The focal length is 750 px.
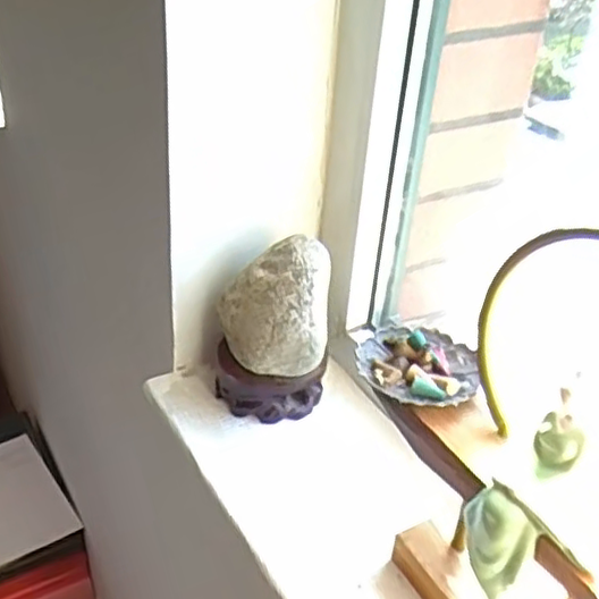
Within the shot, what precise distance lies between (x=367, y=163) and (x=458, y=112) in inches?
4.65

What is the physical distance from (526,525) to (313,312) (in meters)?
0.224

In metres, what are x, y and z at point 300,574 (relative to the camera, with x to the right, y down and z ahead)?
(0.000, 0.178, 0.486)

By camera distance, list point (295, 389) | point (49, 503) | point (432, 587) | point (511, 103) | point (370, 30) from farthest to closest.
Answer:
point (49, 503), point (511, 103), point (295, 389), point (370, 30), point (432, 587)

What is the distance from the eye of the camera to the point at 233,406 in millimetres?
615

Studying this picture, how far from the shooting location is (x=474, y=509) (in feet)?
1.357

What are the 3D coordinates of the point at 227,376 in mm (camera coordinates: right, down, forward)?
(-58, 62, 605)

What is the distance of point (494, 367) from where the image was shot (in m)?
0.442

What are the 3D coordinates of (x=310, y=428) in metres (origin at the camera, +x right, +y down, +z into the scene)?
(0.009, 0.104, 0.610)

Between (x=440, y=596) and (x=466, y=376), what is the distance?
13.6 cm

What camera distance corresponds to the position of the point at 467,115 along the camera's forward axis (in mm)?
646

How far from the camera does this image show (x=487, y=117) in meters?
0.664

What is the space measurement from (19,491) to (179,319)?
87.6 centimetres

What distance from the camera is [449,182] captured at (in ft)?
2.225

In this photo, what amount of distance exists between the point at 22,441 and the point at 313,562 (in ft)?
3.506

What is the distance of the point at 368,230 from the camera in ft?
1.992

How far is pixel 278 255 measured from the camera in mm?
568

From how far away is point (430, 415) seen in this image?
0.454 metres

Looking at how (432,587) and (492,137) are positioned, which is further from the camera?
(492,137)

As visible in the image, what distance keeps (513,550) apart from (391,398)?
11.3 cm

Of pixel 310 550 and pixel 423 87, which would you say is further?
pixel 423 87

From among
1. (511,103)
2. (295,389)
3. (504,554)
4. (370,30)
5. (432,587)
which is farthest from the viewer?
(511,103)

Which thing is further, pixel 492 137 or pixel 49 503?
pixel 49 503
